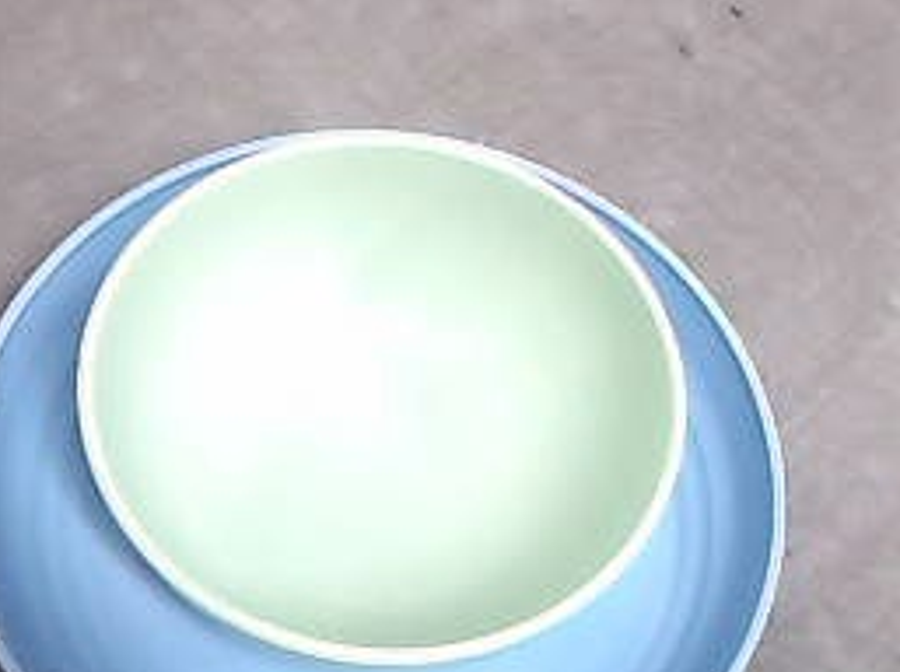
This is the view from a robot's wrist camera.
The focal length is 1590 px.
The estimated width of the green bowl at (386, 383) is 14.5 centimetres.
The depth of the green bowl at (386, 383) is 41.5 centimetres.
